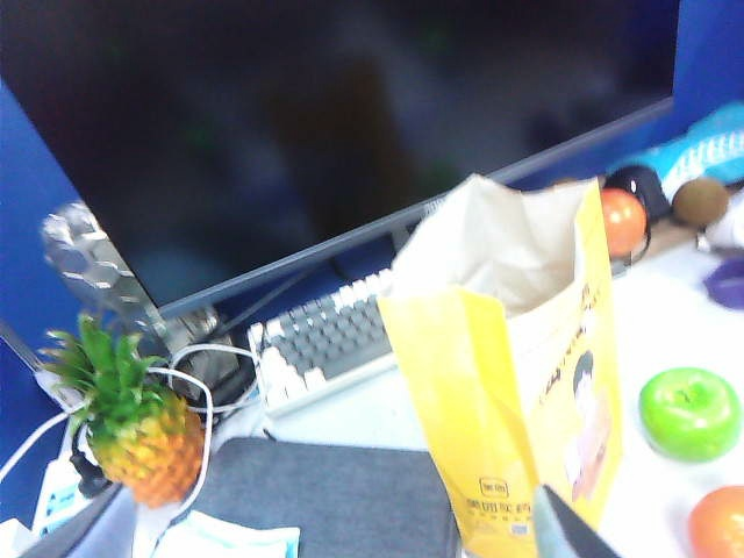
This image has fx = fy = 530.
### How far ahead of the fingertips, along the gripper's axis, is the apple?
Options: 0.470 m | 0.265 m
0.265 m

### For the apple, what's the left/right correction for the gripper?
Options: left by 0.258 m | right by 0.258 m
right by 0.258 m

